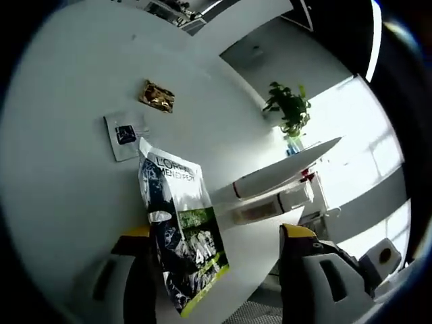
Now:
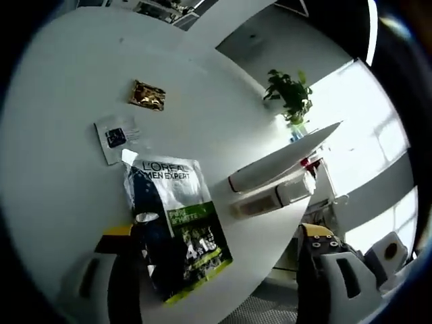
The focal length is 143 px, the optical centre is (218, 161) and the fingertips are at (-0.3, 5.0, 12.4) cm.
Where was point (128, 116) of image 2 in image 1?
[138, 113]
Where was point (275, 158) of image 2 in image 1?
[278, 168]
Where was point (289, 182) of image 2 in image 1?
[290, 190]
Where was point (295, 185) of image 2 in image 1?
[296, 193]
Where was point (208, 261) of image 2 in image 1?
[211, 266]
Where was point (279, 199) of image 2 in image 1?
[281, 205]
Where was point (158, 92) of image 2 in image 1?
[168, 94]
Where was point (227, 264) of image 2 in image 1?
[226, 270]
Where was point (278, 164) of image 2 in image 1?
[281, 173]
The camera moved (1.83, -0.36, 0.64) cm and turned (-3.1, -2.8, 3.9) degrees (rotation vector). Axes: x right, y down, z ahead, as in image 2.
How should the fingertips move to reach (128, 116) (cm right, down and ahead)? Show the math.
Match in image 1: (138, 113)
Lens distortion: too large to triangulate
Depth by eye ≈ 16.0 cm
Right of the camera ≈ -12.4 cm
Down from the camera ≈ -6.2 cm
From the fingertips = (right, down, depth) - fingertips = (-12.4, -6.2, 16.0) - (-0.3, 5.0, 12.4) = (-12.1, -11.2, 3.6) cm
Between the fingers? no
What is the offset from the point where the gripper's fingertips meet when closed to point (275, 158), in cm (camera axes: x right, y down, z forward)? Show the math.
Match in image 1: (278, 168)
Lens distortion: too large to triangulate
Depth by eye ≈ 14.7 cm
Right of the camera ≈ 6.1 cm
Down from the camera ≈ -0.3 cm
From the fingertips = (right, down, depth) - fingertips = (6.1, -0.3, 14.7) - (-0.3, 5.0, 12.4) = (6.4, -5.3, 2.3) cm
Between the fingers? no
